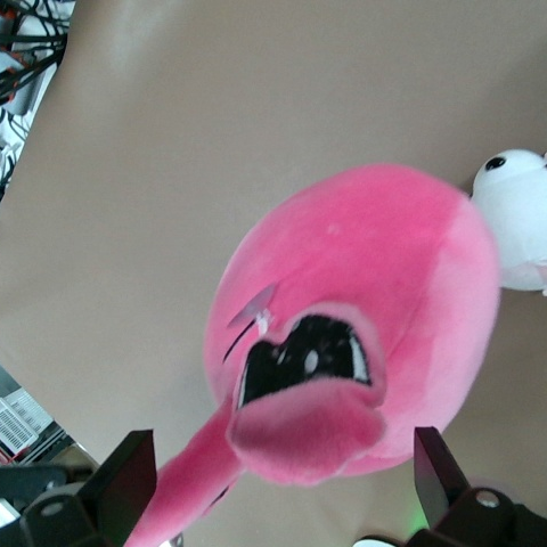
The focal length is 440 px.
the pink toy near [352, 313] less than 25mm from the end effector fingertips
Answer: No.
